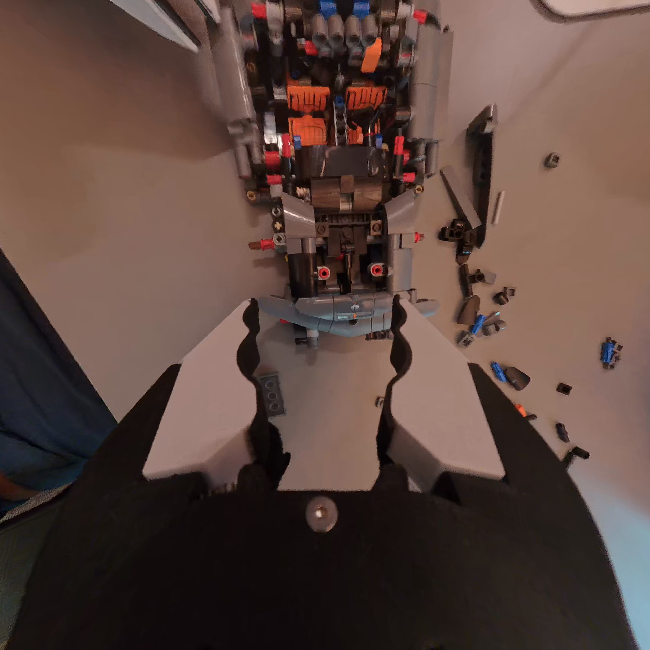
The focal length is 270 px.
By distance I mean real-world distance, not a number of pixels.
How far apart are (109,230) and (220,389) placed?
169mm

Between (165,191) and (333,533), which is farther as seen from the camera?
(165,191)

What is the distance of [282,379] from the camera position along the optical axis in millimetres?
200

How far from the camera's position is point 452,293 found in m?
0.21

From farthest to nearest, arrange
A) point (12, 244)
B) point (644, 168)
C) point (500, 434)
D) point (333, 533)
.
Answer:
point (644, 168)
point (12, 244)
point (500, 434)
point (333, 533)

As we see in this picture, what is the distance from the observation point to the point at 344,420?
208 mm

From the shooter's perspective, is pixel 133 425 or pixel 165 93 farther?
pixel 165 93

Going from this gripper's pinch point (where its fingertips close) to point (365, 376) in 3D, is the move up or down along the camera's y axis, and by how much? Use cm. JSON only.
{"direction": "down", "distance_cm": 5.4}

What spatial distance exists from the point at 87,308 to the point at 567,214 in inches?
14.00

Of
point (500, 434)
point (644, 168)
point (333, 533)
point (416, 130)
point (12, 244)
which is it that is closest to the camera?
point (333, 533)

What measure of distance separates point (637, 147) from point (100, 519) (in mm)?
373

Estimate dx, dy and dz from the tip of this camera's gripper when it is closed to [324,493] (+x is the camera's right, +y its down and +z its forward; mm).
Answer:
(-1, 47, -100)

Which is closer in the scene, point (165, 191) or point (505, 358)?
point (165, 191)

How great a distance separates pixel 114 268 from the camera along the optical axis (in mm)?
181

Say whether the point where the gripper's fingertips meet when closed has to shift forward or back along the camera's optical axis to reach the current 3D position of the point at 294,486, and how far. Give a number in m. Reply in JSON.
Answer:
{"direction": "forward", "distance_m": 0.055}

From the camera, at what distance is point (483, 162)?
0.632 ft

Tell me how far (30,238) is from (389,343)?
248mm

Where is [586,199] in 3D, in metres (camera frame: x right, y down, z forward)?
(0.204, -0.098, 0.213)

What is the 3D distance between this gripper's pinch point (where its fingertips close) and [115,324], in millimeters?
145

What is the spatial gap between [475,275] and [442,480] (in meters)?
0.18

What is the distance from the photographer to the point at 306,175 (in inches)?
5.84

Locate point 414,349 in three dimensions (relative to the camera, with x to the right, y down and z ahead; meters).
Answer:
(0.031, 0.009, 0.095)

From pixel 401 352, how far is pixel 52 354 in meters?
0.29

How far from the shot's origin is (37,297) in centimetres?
17.7

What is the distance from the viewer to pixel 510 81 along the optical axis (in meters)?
0.20

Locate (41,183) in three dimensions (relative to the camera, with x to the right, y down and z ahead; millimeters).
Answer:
(-178, -89, 171)

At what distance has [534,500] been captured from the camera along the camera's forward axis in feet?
0.18
